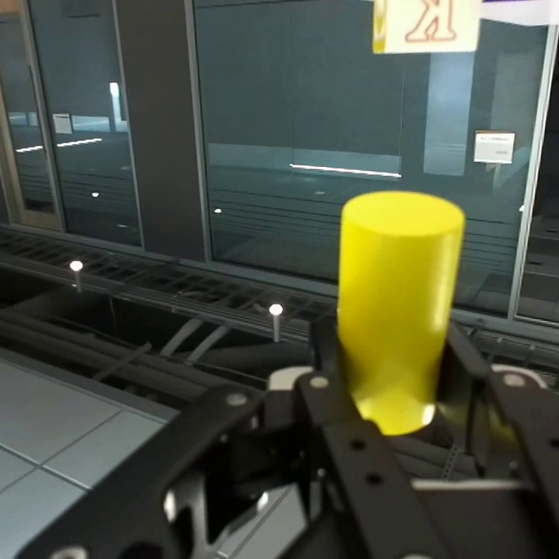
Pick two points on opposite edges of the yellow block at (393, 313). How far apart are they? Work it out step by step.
Real span ≈ 2.8 cm
Edge pixels: (336, 308), (449, 318)
Span in the image = √((449 - 336)² + (318 - 308)²) = 113 px
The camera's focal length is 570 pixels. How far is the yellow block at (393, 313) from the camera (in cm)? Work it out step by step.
Depth = focal length · real span / span in the image = 570 · 2.8 / 113 = 14.1 cm
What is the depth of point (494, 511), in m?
0.09
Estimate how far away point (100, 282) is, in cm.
439.6
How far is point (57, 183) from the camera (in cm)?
465.5
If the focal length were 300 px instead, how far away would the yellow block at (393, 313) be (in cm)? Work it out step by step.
Depth = focal length · real span / span in the image = 300 · 2.8 / 113 = 7.4 cm
